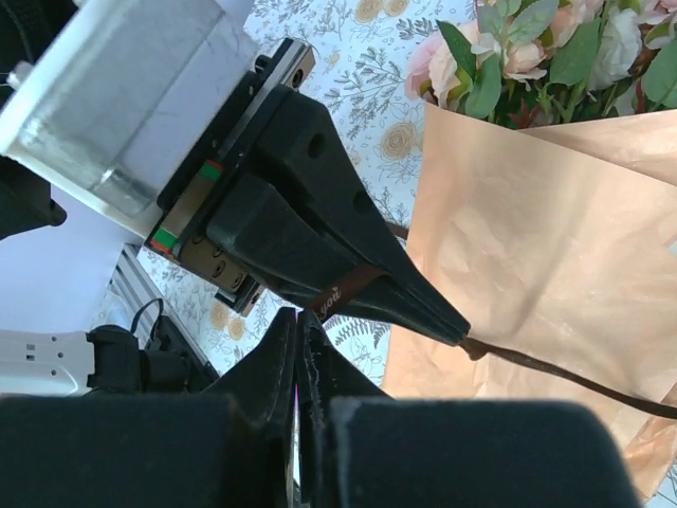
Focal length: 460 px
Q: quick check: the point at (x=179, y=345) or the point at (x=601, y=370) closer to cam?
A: point at (x=601, y=370)
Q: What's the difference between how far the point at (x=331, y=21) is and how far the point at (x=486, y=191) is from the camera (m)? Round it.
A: 0.25
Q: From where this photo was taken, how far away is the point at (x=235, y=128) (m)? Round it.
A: 0.14
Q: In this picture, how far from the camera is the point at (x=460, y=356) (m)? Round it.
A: 0.32
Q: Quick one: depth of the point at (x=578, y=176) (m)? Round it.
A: 0.28
